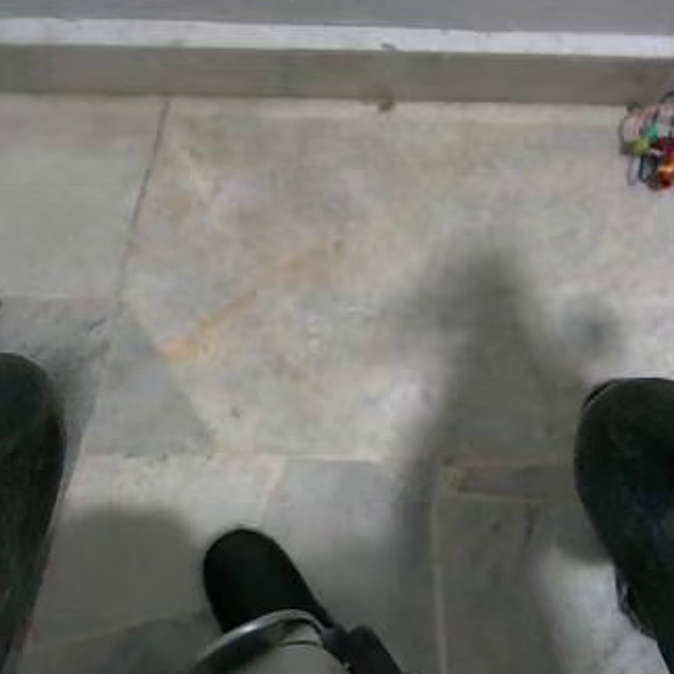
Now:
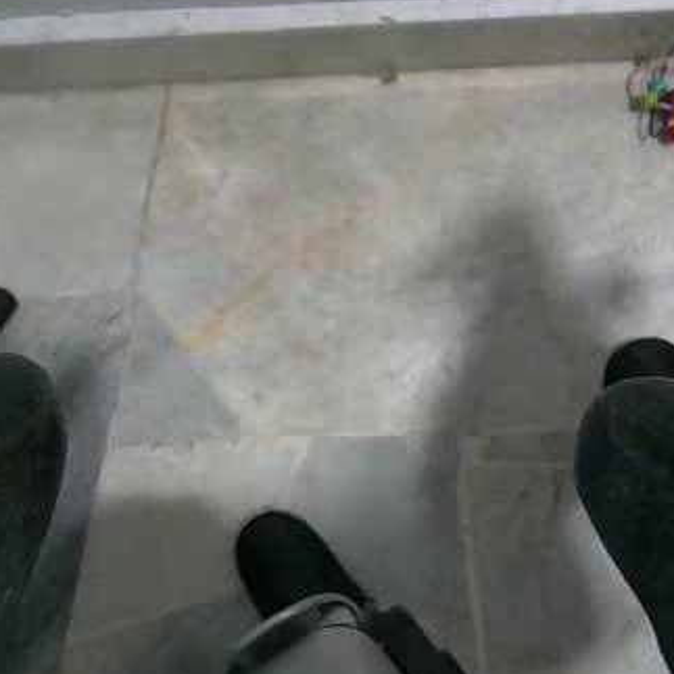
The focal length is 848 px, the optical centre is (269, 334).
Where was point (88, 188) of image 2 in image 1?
[80, 193]
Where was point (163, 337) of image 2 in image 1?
[145, 346]
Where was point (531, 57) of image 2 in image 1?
[527, 95]
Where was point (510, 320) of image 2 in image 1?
[492, 353]
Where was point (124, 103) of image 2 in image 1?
[121, 111]
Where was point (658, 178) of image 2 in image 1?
[645, 222]
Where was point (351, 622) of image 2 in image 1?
[316, 640]
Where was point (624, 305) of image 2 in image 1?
[606, 345]
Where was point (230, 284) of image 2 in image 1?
[215, 299]
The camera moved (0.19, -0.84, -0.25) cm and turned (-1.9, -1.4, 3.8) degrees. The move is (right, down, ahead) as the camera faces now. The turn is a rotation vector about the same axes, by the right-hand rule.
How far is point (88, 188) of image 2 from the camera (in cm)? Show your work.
Same point in image 1: (80, 193)
Lens distortion: small
Without the rotation = (80, 193) rotated by (1.9, 1.4, -3.8) degrees = (91, 177)
Disparity in y = 177 - 188 = -11 px
Pixels from centre = 177 - 334 = -157 px
Depth = (focal length * move down - pixels from centre * move ahead) / disparity = (848 * (-0.84) - (-157) * (-0.25)) / (-11) = (-712.32 - 39.25) / (-11) = -751.57 / (-11) = 68.3 cm
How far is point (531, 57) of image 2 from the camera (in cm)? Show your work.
Same point in image 1: (527, 95)
Lens distortion: small
Without the rotation = (527, 95) rotated by (1.9, 1.4, -3.8) degrees = (535, 45)
Disparity in y = 45 - 57 = -12 px
Pixels from centre = 45 - 334 = -289 px
Depth = (focal length * move down - pixels from centre * move ahead) / disparity = (848 * (-0.84) - (-289) * (-0.25)) / (-12) = (-712.32 - 72.25) / (-12) = -784.57 / (-12) = 65.4 cm
